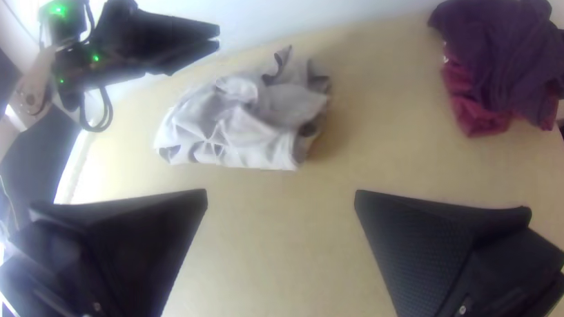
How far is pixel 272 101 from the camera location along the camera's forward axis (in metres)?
0.31

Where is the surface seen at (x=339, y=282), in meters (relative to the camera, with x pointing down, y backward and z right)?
(0.133, -0.222, 0.061)

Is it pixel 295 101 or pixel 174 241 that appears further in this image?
pixel 295 101

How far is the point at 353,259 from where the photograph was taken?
22.9 cm

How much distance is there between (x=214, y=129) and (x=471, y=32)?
1.278ft

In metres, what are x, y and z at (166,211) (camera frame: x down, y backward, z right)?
(0.019, -0.074, -0.040)

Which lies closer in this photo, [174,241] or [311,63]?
[174,241]

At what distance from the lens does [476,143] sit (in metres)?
0.22

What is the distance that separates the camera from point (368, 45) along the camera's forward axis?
361 millimetres

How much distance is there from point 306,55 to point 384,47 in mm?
144

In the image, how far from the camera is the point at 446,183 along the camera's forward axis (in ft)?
0.72

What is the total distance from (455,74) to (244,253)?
35.3 centimetres

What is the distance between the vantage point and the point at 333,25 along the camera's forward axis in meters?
0.52

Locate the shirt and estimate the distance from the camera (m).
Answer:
[244, 119], 0.287 m

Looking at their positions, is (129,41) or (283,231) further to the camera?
(283,231)

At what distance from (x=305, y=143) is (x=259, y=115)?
0.07 meters

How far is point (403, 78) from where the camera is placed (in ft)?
0.99

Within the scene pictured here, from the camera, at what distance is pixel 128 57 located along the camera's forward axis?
0.601 feet
